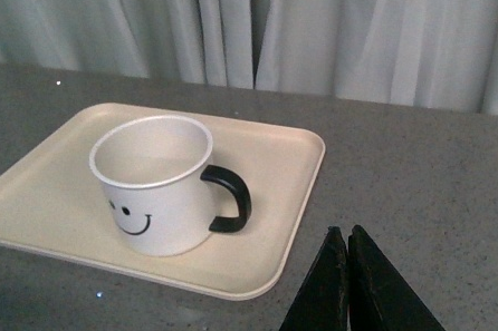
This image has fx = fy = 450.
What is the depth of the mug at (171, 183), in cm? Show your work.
Physical size ≈ 11.7 cm
Opposite edges: (142, 119), (198, 243)
Size in pixels = √((198 - 142)² + (243 - 119)²) = 136 px
Depth = focal length · physical size / size in pixels = 450 · 11.7 / 136 = 38.7 cm
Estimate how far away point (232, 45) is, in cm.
56.8
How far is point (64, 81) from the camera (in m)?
0.654
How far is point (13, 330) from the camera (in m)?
0.318
